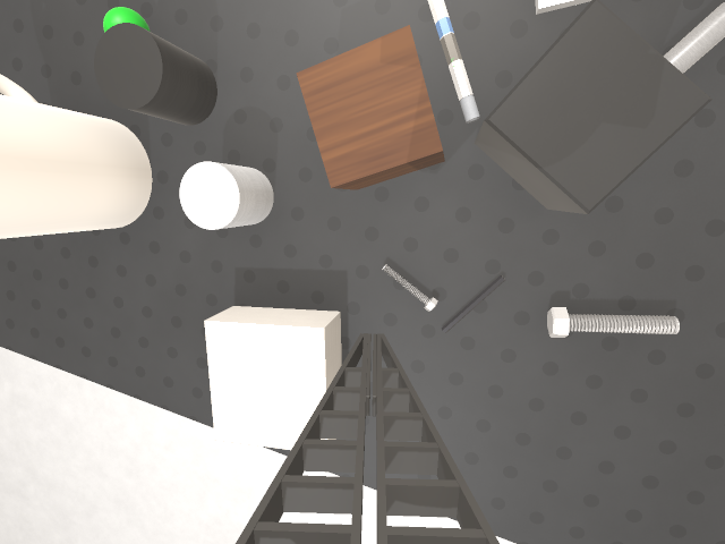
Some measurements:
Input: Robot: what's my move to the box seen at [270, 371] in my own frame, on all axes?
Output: 6.1 cm left; 5.3 cm down; 6.2 cm forward
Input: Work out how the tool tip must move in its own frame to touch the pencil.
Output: 4.2 cm right; 11.9 cm up; 9.2 cm forward
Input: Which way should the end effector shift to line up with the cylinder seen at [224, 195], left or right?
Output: Left
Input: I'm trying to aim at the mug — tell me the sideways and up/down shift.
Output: 16.4 cm left; 6.4 cm up
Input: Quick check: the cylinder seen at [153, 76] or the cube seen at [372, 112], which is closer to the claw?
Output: The cube
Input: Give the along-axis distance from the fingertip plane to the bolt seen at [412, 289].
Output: 8.2 cm
